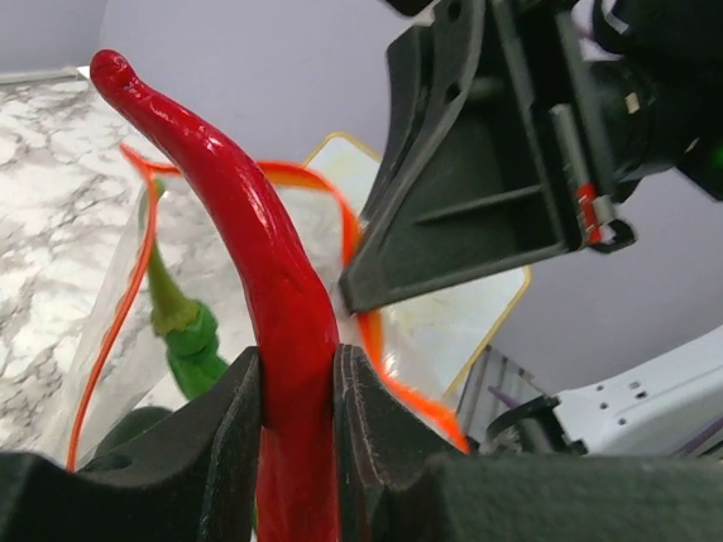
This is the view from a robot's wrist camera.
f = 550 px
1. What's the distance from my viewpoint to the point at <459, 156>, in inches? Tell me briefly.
Measured from the camera, the point at <459, 156> is 7.6in away.
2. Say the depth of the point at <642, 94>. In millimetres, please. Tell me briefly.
From where the picture was taken, the point at <642, 94> is about 229mm away.
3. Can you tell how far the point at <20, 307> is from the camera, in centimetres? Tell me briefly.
The point at <20, 307> has a depth from the camera of 45.1cm.
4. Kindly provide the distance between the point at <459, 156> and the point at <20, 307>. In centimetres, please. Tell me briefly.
The actual distance between the point at <459, 156> and the point at <20, 307> is close to 42.4cm.
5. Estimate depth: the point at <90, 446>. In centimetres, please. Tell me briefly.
The depth of the point at <90, 446> is 39.6cm.
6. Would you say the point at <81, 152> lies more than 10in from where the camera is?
Yep
